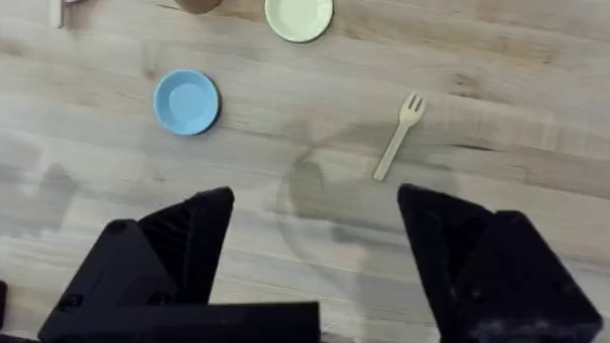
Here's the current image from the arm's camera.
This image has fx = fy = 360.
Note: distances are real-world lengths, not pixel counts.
What distance is there between the spot at (31, 160) and the spot at (2, 263)? Tell me briefly.
14.1 centimetres or so.

Depth of the spot at (383, 225) from the viewer? Answer in a sentence.
I'd say 45.0 centimetres.

Depth of the spot at (31, 160) from the viewer? Answer in a sentence.
The spot at (31, 160) sits about 46.6 centimetres away.

